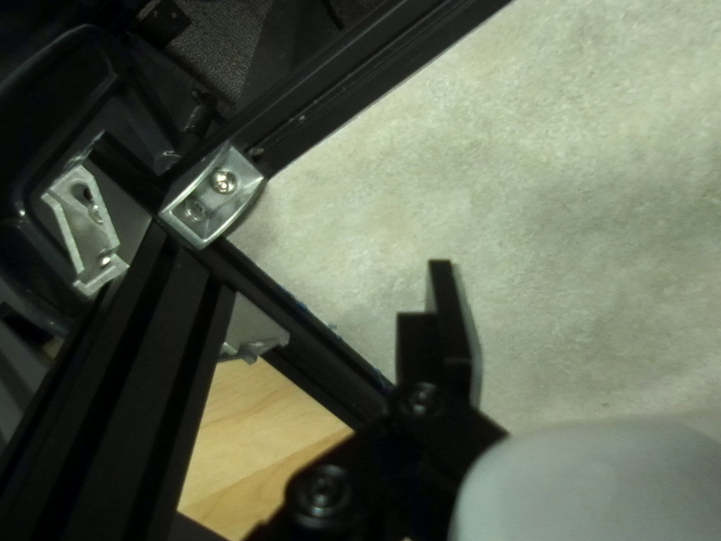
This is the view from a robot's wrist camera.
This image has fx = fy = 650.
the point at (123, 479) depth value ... 161 mm
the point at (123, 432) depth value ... 167 mm
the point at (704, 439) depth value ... 77 mm
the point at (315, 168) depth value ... 229 mm
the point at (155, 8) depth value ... 1099 mm
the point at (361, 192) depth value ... 235 mm
